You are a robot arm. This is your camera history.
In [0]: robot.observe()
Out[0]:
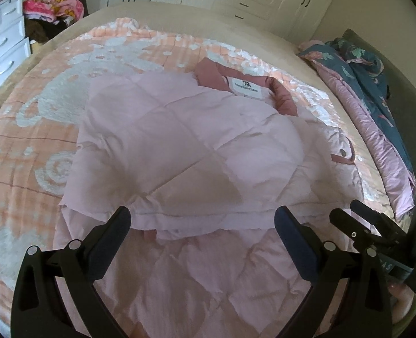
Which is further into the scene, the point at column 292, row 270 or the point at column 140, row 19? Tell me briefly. I think the point at column 140, row 19.
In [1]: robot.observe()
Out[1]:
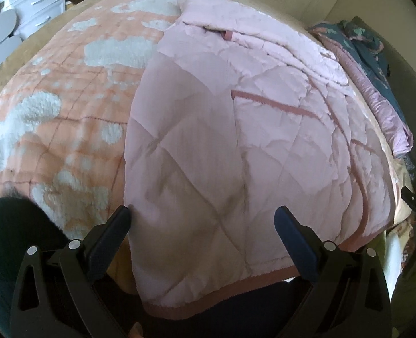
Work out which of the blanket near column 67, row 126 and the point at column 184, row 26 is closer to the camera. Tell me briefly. The blanket near column 67, row 126 sits closer.
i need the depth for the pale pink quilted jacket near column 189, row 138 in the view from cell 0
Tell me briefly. That's 6.4 in.
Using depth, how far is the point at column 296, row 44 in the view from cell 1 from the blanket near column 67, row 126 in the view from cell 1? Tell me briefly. About 15.9 in.
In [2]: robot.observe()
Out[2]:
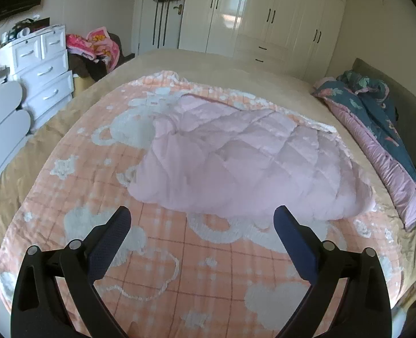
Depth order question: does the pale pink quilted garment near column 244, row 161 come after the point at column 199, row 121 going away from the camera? no
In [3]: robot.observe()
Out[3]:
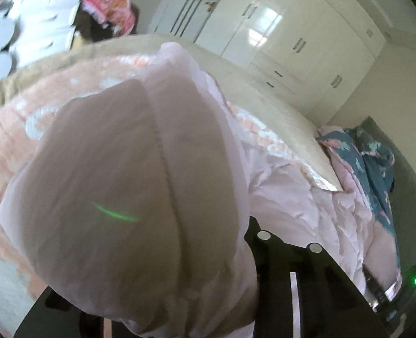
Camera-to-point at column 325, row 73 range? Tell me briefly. The depth is 71.8 in.
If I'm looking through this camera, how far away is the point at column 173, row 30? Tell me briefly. 86.0 in.
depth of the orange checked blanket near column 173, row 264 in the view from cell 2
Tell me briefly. Somewhere near 8.9 in.
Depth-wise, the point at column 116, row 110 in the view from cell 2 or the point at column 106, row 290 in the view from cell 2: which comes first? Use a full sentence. That would be the point at column 106, row 290 in the view from cell 2.
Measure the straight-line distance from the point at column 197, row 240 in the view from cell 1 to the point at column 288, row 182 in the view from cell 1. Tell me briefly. Around 3.6 in.
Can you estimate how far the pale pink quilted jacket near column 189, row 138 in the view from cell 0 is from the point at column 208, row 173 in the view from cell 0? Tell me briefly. 1.5 in or so.
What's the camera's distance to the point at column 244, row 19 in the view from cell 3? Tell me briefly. Roughly 63.0 in.
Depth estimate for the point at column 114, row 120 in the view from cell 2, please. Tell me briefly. Roughly 16.2 in from the viewpoint.
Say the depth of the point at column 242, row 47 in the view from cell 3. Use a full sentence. The camera is 73.4 in from the point at column 242, row 47 in the view from cell 3.
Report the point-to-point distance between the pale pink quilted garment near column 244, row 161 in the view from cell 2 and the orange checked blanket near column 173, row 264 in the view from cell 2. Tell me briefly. roughly 7.2 in
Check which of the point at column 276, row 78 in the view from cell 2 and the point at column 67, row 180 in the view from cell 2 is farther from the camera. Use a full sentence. The farther one is the point at column 276, row 78 in the view from cell 2.
